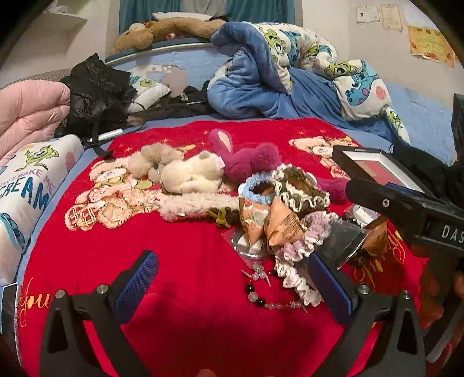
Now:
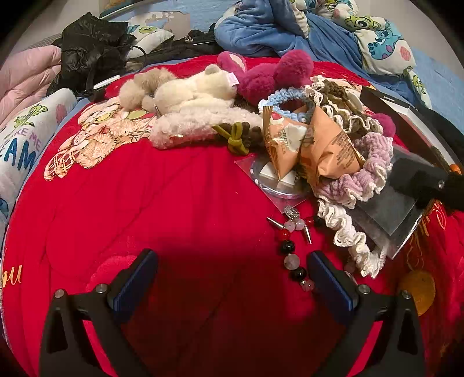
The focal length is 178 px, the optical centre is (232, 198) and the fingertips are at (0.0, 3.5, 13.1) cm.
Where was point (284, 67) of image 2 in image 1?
[257, 158]
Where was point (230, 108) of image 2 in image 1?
[217, 194]
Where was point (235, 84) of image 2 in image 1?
[222, 167]
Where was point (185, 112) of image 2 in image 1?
[186, 197]
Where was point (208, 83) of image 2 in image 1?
[202, 167]
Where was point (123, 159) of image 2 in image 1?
[141, 227]
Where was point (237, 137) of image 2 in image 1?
[222, 217]
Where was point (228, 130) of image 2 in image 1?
[215, 213]
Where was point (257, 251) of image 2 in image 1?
[235, 293]
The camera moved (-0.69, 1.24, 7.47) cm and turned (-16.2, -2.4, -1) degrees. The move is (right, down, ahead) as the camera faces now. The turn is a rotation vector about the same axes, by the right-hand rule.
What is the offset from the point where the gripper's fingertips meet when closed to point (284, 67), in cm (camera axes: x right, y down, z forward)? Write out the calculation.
Same point in image 1: (257, 158)
Lens distortion: too large to triangulate
Depth ≈ 13.7 cm
Right of the camera ≈ 5.3 cm
Down from the camera ≈ -13.2 cm
From the fingertips = (right, down, depth) - fingertips = (5.3, -13.2, 13.7) - (0.0, 3.5, 13.1) = (5.3, -16.7, 0.6) cm
If I closed now, would that point be between the fingertips? no
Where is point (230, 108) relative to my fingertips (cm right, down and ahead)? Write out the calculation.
Same point in image 1: (217, 194)
Lens distortion: too large to triangulate
Depth ≈ 14.8 cm
Right of the camera ≈ -0.2 cm
Down from the camera ≈ -8.2 cm
From the fingertips = (right, down, depth) - fingertips = (-0.2, -8.2, 14.8) - (0.0, 3.5, 13.1) = (-0.2, -11.7, 1.7) cm
If I closed now, would that point be between the fingertips? no
